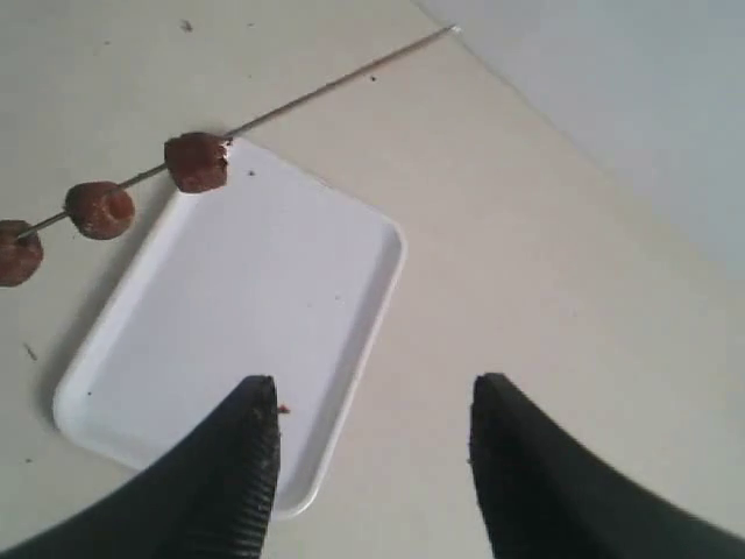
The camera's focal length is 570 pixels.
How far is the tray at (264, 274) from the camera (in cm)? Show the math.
True span ≈ 19.9 cm
Edge pixels: (123, 277), (360, 374)
Span in pixels = √((360 − 123)² + (374 − 277)²) = 256 px
Distance from the camera = focal length × true span / span in pixels = 570 × 19.9 / 256 = 44.3 cm
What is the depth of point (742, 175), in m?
0.556
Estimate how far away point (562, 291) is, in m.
0.576
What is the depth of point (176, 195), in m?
0.464
